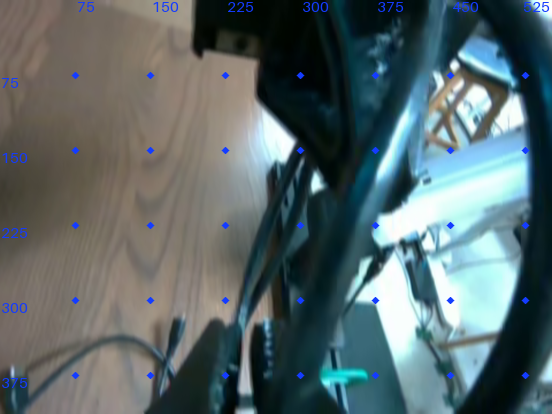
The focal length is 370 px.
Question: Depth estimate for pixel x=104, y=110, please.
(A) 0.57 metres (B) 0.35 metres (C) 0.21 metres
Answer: A

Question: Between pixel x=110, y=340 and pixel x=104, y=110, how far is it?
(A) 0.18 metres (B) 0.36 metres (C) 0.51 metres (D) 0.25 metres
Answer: B

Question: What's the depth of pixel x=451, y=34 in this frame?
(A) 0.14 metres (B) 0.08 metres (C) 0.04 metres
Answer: A

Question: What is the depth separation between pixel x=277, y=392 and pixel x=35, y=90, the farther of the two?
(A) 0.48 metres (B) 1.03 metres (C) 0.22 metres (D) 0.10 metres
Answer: A

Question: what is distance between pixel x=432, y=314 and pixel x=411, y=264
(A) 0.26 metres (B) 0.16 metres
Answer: A

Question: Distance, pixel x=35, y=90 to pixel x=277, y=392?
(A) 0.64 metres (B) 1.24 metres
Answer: A

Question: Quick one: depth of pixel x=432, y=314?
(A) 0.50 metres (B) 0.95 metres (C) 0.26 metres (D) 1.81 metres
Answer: D

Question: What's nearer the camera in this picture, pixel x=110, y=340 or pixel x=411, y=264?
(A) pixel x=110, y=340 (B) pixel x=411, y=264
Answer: A

